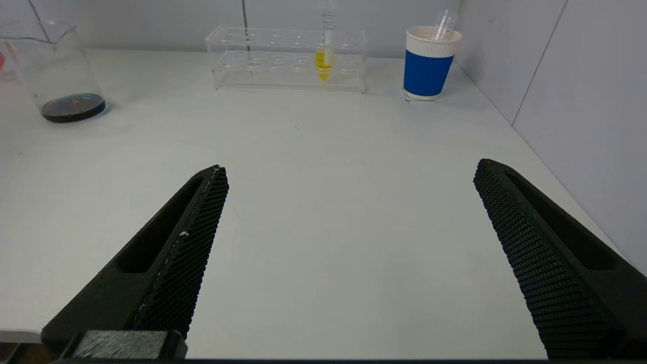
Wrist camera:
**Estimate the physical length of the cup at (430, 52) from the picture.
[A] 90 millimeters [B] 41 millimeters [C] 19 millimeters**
[A] 90 millimeters

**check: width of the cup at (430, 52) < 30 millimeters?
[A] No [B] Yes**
[A] No

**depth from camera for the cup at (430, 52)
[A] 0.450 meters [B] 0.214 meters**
[A] 0.450 meters

